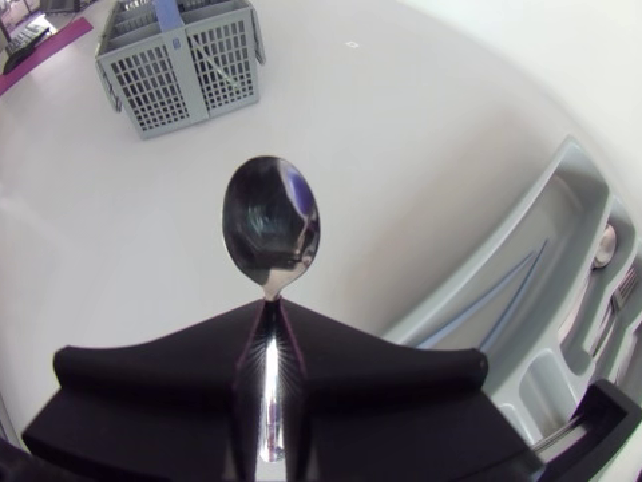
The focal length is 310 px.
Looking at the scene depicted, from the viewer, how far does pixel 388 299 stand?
226mm

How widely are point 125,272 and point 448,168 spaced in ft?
1.049

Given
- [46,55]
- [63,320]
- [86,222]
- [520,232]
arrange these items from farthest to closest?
[46,55], [520,232], [86,222], [63,320]

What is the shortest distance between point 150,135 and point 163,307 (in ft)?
0.636

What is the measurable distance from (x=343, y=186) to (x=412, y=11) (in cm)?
50.8

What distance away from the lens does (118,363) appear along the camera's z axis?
0.041 m

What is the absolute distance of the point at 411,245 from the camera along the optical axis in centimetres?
24.6

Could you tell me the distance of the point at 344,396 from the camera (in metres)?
0.045

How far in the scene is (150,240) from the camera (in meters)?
0.231

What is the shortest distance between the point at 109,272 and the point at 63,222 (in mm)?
95

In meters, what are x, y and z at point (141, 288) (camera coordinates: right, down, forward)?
(-0.143, 0.040, 0.213)

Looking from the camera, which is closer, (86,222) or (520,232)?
(86,222)

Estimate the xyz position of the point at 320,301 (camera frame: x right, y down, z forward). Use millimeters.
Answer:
(0, 45, 221)

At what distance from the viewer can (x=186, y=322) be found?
0.206 m

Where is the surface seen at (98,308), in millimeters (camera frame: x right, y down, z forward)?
(-183, 60, 200)

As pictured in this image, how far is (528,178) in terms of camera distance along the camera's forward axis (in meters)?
0.294

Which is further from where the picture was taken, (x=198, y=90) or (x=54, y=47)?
(x=54, y=47)

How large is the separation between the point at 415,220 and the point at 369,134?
0.342 ft

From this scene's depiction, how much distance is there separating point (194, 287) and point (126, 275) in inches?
2.55

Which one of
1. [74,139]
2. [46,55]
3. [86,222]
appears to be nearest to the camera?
[86,222]

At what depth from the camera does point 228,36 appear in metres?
0.229

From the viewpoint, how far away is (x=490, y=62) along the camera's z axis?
413mm

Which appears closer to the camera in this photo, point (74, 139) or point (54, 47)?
point (74, 139)
